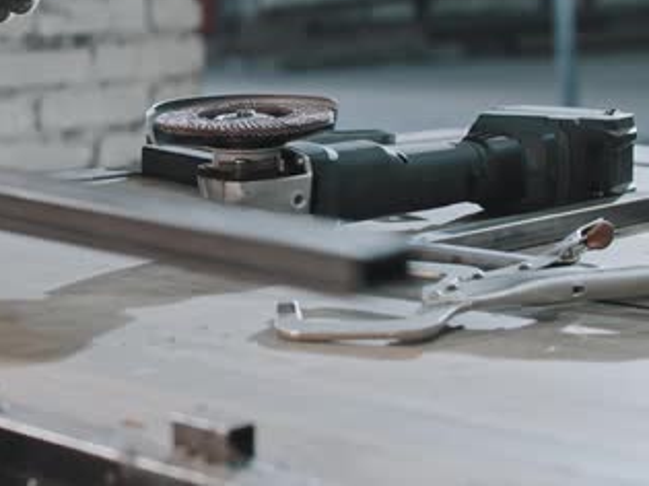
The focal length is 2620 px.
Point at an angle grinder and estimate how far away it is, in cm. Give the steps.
Pixel: (382, 165)
Edges: (143, 153), (629, 165)
Apparent span = √((629 − 143)² + (165 − 153)²) = 486 px
True span ≈ 35.1 cm
Depth = focal length × true span / apparent span = 2620 × 35.1 / 486 = 189.2 cm
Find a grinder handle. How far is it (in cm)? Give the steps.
Pixel: (408, 176)
Edges: (312, 182), (522, 169)
Apparent span = √((522 − 312)² + (182 − 169)²) = 210 px
True span ≈ 15.0 cm
Depth = focal length × true span / apparent span = 2620 × 15.0 / 210 = 187.1 cm
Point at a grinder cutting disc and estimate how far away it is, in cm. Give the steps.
Pixel: (242, 120)
Edges: (153, 126), (334, 114)
Apparent span = √((334 − 153)² + (126 − 114)²) = 181 px
True span ≈ 13.5 cm
Depth = focal length × true span / apparent span = 2620 × 13.5 / 181 = 195.4 cm
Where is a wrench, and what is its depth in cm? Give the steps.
Pixel: (485, 295)
Edges: (283, 336), (645, 270)
Apparent span = √((645 − 283)² + (336 − 270)²) = 368 px
True span ≈ 22.8 cm
Depth = focal length × true span / apparent span = 2620 × 22.8 / 368 = 162.3 cm
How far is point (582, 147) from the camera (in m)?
1.918
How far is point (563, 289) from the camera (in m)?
1.623
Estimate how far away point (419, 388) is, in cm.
148.6
